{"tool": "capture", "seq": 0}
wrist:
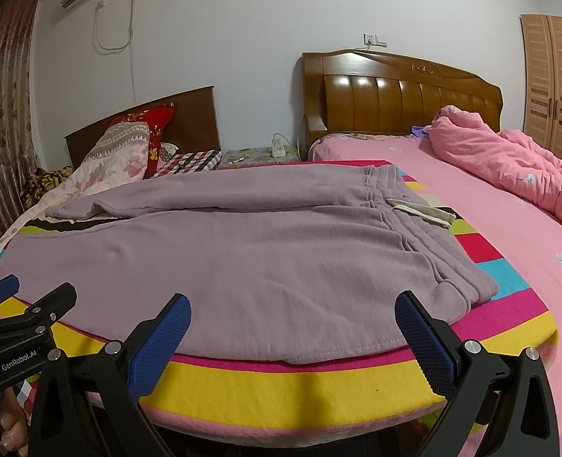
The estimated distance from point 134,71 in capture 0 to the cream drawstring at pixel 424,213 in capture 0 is 1.96 metres.
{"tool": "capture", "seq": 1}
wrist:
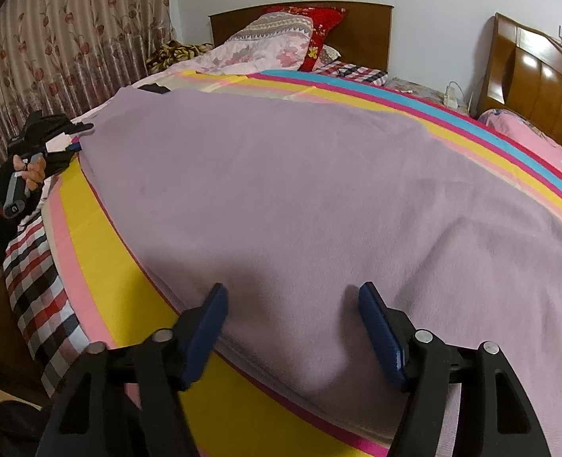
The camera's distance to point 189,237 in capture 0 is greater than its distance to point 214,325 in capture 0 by 0.12 metres.
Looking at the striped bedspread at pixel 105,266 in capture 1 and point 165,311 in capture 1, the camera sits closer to point 165,311 in capture 1.
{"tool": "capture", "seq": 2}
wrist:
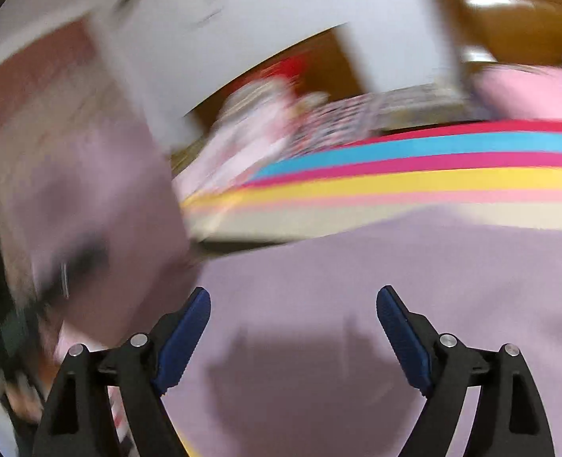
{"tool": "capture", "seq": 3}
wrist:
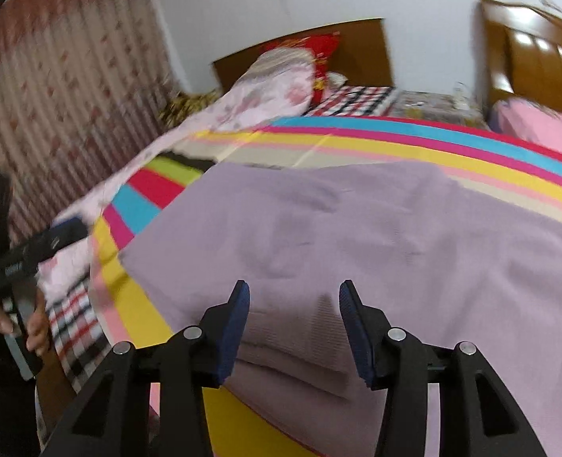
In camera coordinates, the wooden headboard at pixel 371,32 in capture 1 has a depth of 1.03 metres.
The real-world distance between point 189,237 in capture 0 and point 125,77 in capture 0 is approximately 1.82 metres.
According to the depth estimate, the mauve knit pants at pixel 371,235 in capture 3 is 0.21 metres from the camera.
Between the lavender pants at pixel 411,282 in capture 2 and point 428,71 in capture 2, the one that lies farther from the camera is point 428,71 in capture 2.
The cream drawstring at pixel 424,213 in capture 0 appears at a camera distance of 0.31 metres.
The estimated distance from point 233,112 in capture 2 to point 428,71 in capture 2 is 1.10 metres.
